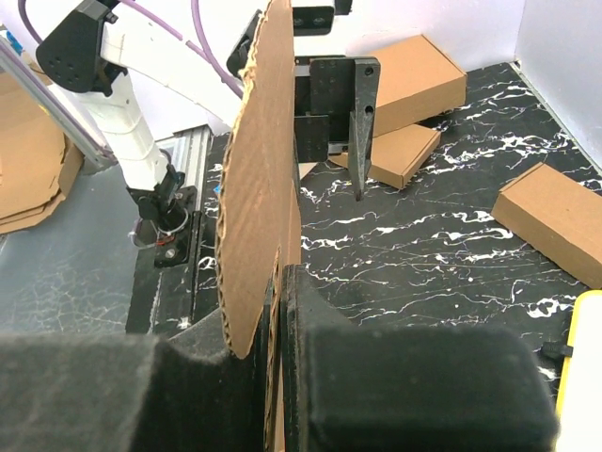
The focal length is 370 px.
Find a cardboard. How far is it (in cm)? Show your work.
Position in the image: (552, 212)
Edge pixels: (542, 252), (584, 187)
Apparent size = √((584 − 542)² + (252 − 187)²) = 77 px
Physical size ≈ 11.2 cm
Depth = focal length × physical size ÷ apparent size = 370 × 11.2 ÷ 77 = 53.8 cm
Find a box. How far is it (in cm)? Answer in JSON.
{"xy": [423, 84], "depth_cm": 69.0}
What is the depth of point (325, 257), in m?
0.628
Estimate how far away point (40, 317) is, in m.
0.703
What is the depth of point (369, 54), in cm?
80.4
